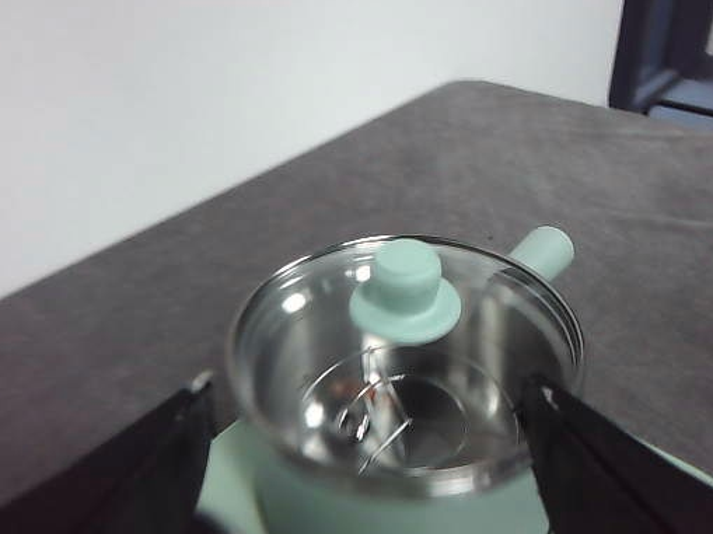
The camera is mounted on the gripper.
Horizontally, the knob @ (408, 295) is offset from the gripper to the right.
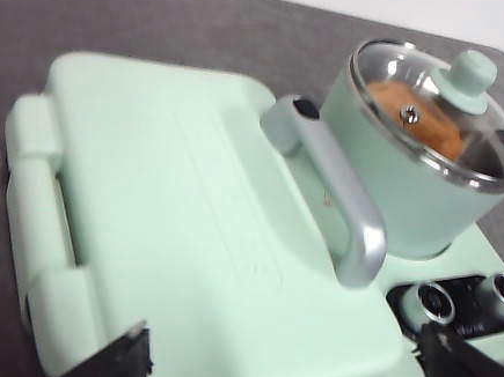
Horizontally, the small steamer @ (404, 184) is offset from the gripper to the right.
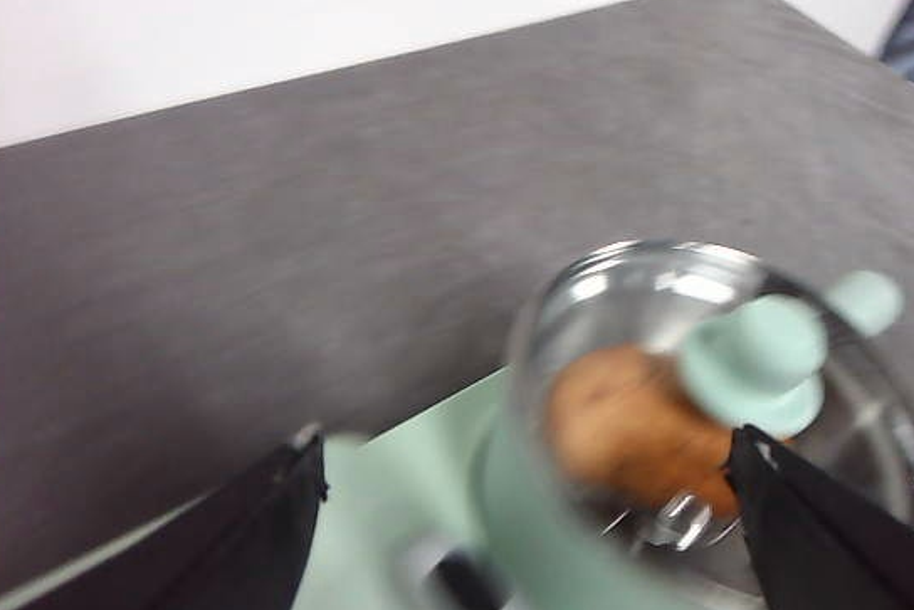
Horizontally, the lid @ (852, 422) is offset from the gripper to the right.
